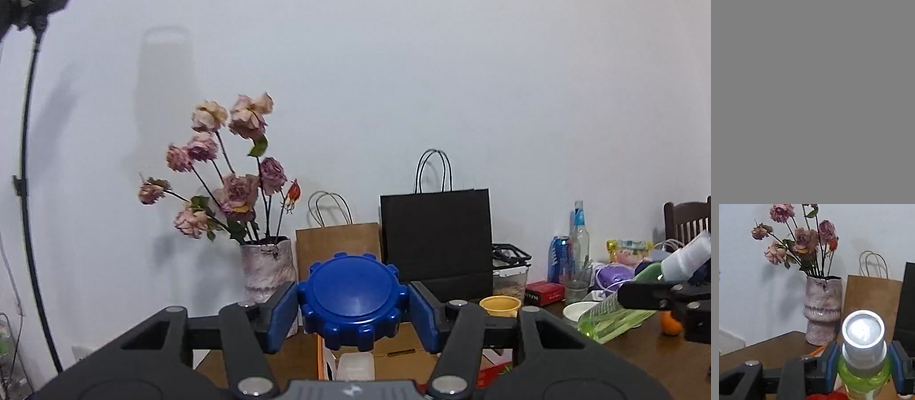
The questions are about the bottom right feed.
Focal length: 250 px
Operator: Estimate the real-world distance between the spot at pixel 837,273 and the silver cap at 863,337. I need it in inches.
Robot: Somewhere around 33.4 inches.
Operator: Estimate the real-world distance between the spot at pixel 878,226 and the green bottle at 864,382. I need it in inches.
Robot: Somewhere around 31.4 inches.
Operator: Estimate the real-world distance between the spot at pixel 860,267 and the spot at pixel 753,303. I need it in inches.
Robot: Somewhere around 23.0 inches.
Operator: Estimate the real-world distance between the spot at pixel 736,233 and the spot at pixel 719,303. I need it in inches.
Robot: Somewhere around 15.8 inches.
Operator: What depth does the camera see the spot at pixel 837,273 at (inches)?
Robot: The depth is 37.3 inches.
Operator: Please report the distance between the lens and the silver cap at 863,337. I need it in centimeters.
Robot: Somewhere near 10.9 centimeters.
